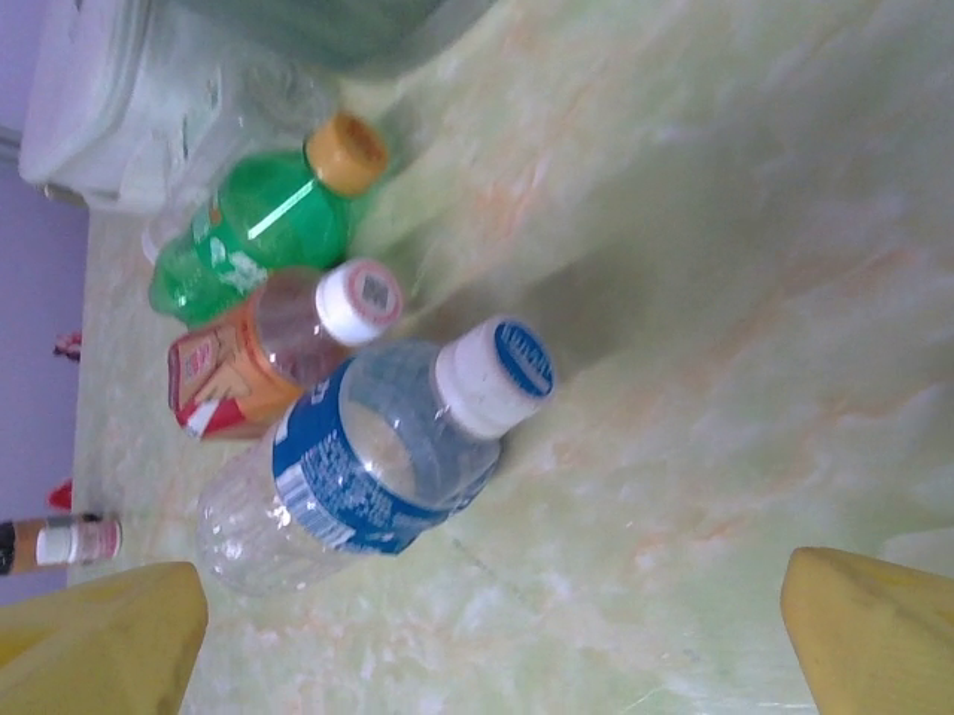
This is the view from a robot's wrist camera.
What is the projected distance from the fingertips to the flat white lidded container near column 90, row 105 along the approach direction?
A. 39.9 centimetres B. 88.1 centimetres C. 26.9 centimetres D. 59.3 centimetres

C. 26.9 centimetres

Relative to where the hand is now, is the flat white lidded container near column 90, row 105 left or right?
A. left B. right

A. left

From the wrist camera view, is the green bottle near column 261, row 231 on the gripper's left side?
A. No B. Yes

B. Yes

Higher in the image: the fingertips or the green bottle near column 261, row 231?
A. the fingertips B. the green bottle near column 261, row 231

B. the green bottle near column 261, row 231

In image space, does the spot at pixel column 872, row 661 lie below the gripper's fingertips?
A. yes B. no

A. yes

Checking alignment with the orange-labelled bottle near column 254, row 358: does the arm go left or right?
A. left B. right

A. left

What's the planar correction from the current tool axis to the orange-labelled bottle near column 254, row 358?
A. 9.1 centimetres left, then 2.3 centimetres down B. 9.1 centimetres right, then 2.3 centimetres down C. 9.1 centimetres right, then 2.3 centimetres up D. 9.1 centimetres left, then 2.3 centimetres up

A. 9.1 centimetres left, then 2.3 centimetres down

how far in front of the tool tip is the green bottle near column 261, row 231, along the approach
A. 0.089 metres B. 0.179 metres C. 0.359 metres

B. 0.179 metres

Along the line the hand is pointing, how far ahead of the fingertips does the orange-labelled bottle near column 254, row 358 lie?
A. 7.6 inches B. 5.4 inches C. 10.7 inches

B. 5.4 inches

